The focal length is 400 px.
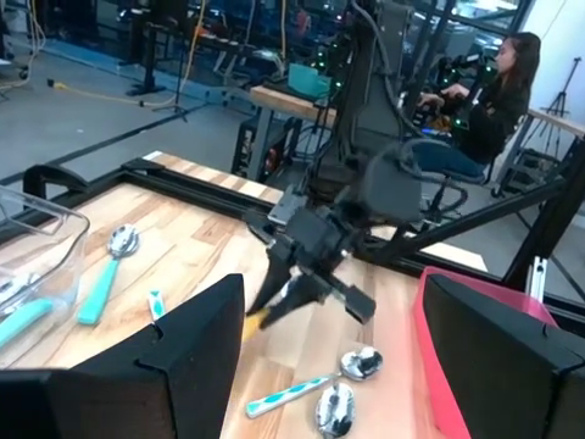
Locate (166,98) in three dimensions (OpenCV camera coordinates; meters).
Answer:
(-1.382, -1.329, 4.352)

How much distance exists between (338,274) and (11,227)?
466mm

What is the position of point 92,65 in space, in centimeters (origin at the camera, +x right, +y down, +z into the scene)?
(-241.5, -185.7, 477.6)

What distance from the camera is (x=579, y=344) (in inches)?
2.56

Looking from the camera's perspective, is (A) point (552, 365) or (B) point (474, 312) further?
(B) point (474, 312)

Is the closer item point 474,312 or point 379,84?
point 474,312

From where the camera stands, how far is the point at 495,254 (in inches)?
115.95

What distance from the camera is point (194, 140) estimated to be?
11.436 ft

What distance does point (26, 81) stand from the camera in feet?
12.05

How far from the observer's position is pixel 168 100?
4278 mm

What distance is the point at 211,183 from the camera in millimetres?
802

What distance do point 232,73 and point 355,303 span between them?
15.450ft

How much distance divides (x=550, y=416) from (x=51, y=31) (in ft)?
19.21

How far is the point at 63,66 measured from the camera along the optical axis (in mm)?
4494

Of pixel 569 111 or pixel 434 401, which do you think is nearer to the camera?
pixel 434 401

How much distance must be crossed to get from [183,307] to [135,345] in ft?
0.06

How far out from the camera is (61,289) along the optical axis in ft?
1.42
